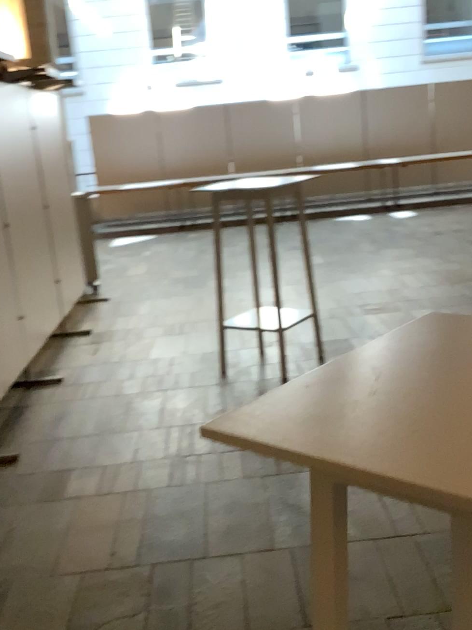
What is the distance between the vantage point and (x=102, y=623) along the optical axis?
2.53 metres

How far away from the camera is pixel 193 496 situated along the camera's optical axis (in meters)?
3.31

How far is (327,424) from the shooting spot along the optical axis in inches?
36.6

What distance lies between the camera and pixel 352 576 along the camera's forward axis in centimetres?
261

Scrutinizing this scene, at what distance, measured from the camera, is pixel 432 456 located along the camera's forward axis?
2.66ft

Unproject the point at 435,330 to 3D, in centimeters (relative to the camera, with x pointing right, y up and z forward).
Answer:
(32, -2, 125)

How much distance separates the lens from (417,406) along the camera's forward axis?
95 cm

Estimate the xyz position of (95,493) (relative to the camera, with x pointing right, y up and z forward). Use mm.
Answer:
(-615, -781, 3447)

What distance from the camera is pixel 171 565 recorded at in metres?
2.82

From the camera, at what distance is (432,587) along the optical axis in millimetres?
2584

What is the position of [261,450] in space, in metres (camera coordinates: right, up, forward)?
(0.03, -0.16, 0.92)

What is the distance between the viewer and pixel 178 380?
4767 millimetres
